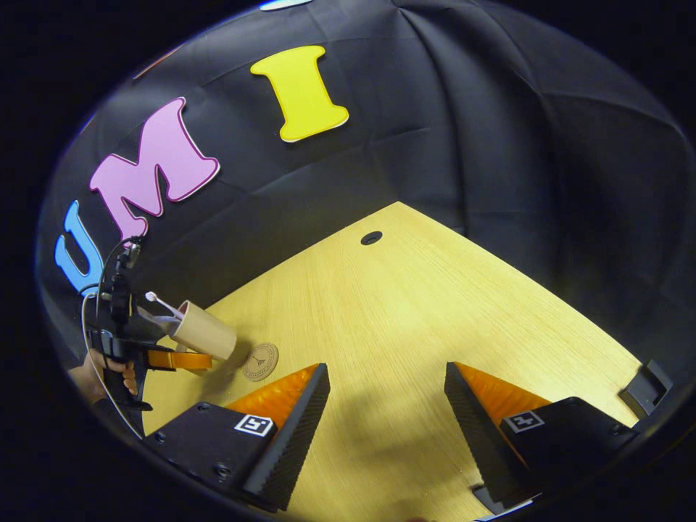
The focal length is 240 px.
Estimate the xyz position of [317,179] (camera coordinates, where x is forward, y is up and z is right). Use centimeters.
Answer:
(53.4, 22.3, -7.9)

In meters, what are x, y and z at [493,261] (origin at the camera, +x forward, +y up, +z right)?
(0.311, 0.001, 0.223)

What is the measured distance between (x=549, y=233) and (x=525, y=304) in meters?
0.360

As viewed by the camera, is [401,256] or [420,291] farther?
[401,256]

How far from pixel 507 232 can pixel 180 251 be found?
873mm

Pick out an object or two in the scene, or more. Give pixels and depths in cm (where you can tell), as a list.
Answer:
- toothbrush (151, 296)
- black block (647, 383)
- wooden table (418, 290): 33.9 cm
- round brown coaster (261, 361): 34.9 cm

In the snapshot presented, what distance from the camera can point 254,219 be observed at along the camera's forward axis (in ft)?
1.785

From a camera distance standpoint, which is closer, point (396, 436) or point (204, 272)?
point (396, 436)

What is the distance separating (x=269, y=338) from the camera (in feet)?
1.286

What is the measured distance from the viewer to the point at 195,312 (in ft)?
0.952

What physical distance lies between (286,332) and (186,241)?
0.389 metres

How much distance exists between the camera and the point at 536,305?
216 mm

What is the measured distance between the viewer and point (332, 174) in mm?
536

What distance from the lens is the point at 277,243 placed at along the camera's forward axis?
1.989 ft

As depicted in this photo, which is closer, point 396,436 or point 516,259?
point 396,436

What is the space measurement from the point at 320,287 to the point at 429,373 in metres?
0.289

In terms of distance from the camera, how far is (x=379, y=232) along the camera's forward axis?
534 mm

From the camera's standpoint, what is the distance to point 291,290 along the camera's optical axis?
49.8 centimetres
